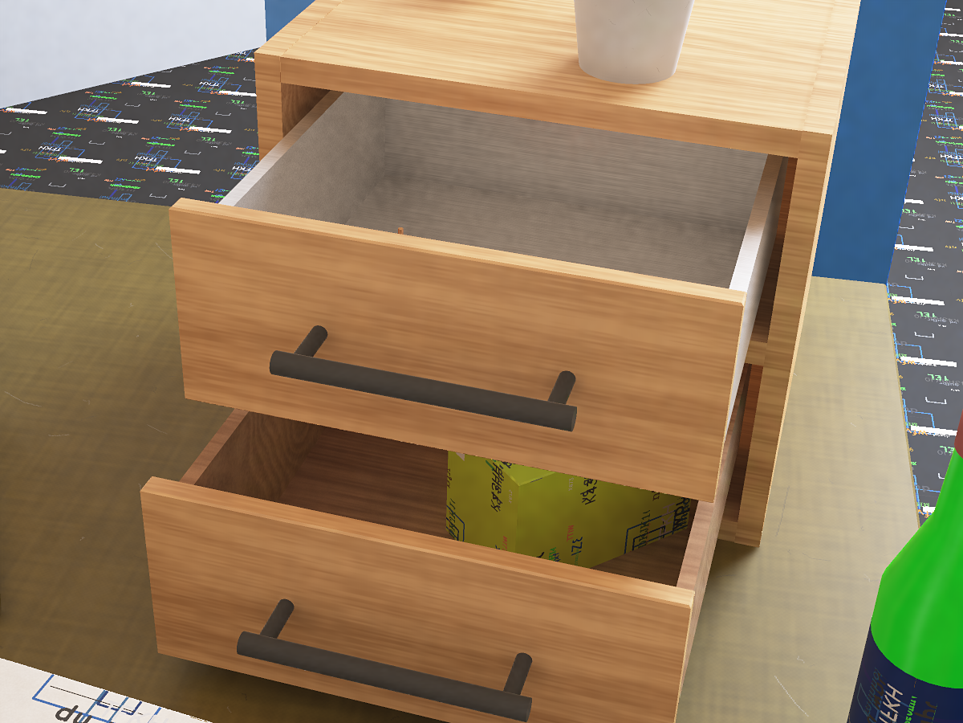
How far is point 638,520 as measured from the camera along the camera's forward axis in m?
0.814

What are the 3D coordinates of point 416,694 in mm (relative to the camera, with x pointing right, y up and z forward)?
(-29, -149, 658)

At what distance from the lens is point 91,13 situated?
9.515 ft

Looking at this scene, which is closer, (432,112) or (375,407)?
(375,407)

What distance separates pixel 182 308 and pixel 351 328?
0.084 m

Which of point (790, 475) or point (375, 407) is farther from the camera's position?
point (790, 475)

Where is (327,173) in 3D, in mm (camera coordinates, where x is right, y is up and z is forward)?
(-87, 107, 835)

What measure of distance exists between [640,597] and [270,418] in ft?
0.868

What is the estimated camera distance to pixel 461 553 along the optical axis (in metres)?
0.659

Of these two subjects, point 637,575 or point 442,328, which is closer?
point 442,328

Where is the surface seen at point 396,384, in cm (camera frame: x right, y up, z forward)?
(-3.7, -1.0, 63.8)

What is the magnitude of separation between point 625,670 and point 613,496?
0.144m

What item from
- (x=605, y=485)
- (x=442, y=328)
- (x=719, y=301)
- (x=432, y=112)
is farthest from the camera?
(x=432, y=112)

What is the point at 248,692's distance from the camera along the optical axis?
2.453 feet

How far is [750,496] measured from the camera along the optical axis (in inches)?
33.16

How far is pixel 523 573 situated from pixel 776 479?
1.026 feet

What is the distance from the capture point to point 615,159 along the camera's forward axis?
0.890 m

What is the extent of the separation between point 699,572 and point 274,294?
0.238 m

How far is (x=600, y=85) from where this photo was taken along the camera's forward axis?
0.763m

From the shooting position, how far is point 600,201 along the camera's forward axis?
907 mm

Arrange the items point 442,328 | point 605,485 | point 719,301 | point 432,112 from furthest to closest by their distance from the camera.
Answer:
point 432,112
point 605,485
point 442,328
point 719,301

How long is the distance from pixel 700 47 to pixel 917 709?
38.0 cm

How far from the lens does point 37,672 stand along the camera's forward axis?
510 mm
